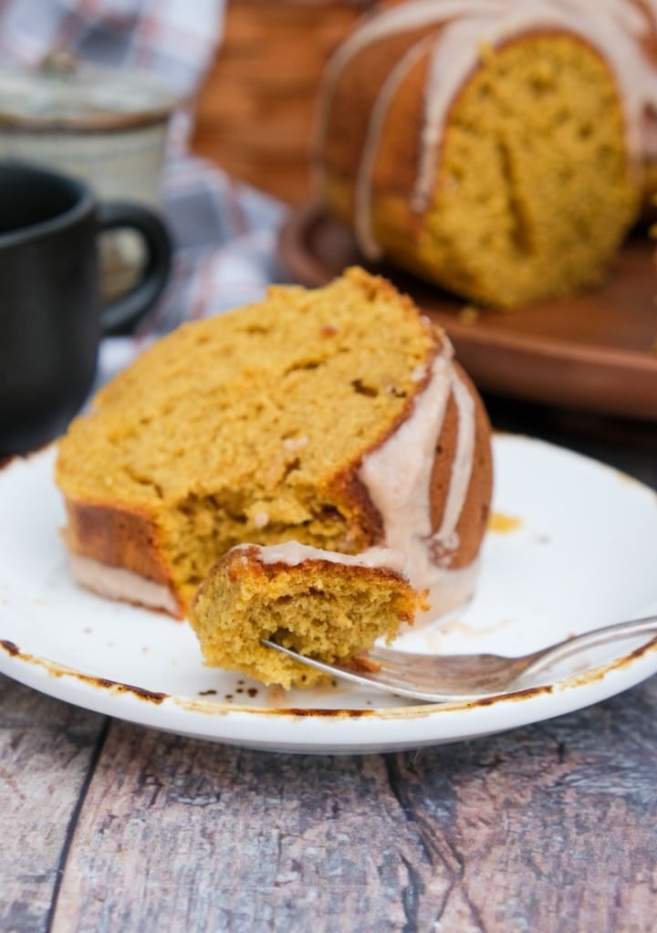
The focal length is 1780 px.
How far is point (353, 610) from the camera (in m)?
0.354
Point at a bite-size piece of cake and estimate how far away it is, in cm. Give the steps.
Location: (299, 608)
Opposite edges: (191, 623), (422, 593)
Apparent size = √((422 − 191)² + (623 − 593)²) = 233 px
True size ≈ 4.6 cm
Depth = focal length × true size / apparent size = 1780 × 4.6 / 233 = 35.1 cm
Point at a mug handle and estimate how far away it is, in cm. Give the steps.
Location: (151, 270)
Opposite edges: (128, 332), (140, 204)
Apparent size = √((140 − 128)² + (332 − 204)²) = 129 px
True size ≈ 3.9 cm
Depth = focal length × true size / apparent size = 1780 × 3.9 / 129 = 53.8 cm
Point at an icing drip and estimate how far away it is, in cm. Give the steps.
Location: (411, 488)
Opposite edges: (427, 617), (447, 344)
Apparent size = √((447 − 427)² + (617 − 344)²) = 274 px
True size ≈ 6.0 cm
Depth = focal length × true size / apparent size = 1780 × 6.0 / 274 = 39.0 cm
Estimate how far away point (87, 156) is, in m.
0.581
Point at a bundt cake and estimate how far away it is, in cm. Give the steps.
Location: (279, 448)
Opposite edges: (59, 485), (481, 411)
Apparent size = √((481 − 59)² + (485 − 411)²) = 428 px
True size ≈ 9.6 cm
Depth = focal length × true size / apparent size = 1780 × 9.6 / 428 = 39.9 cm
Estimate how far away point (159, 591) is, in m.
0.397
